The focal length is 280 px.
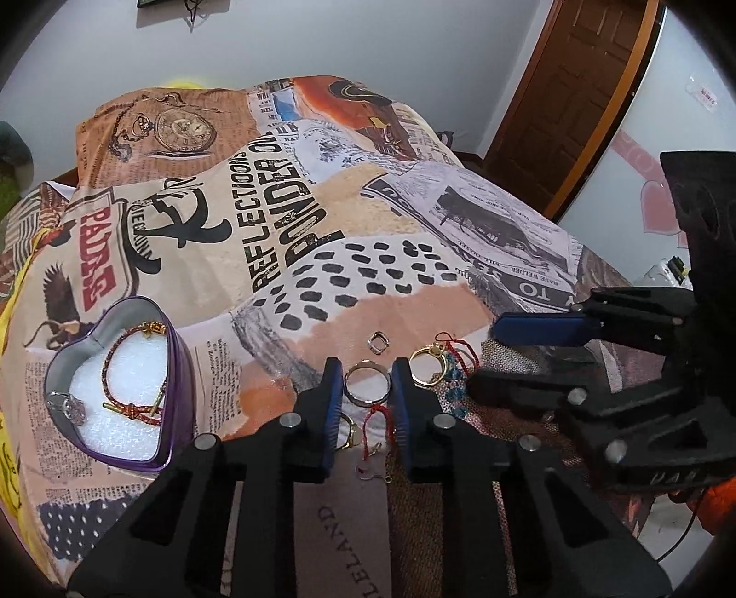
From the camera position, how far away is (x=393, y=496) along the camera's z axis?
9.0 cm

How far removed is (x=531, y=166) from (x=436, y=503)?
209.4 centimetres

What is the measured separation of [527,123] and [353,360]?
7.033ft

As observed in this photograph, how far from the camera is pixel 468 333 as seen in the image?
15.0cm

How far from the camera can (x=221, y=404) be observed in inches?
4.55

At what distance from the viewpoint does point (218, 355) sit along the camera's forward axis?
0.489ft

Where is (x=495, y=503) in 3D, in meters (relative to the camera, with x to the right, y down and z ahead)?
(0.028, 0.046, 0.046)

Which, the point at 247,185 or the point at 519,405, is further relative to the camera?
the point at 247,185

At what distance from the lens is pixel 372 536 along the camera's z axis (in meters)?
0.076

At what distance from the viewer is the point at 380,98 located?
57.5 centimetres

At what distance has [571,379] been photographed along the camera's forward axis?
83 mm

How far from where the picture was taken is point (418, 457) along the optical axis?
68 millimetres

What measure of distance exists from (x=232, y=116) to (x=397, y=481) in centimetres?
66.9

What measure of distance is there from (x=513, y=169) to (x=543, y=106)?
562 mm

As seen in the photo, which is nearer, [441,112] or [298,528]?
[298,528]

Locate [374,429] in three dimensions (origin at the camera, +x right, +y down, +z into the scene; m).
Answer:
(0.002, 0.056, 0.110)

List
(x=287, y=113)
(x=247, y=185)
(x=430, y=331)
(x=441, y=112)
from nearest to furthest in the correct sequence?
(x=430, y=331), (x=247, y=185), (x=287, y=113), (x=441, y=112)

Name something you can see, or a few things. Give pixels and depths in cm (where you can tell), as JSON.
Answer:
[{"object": "printed bedspread", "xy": [322, 221], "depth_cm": 19.5}, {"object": "gold ring", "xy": [352, 430]}, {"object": "small square ring", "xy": [379, 342]}, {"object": "purple heart box", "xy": [177, 368], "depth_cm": 11.7}, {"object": "sparkly ring", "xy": [69, 405]}, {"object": "gold hoop", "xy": [427, 365]}]
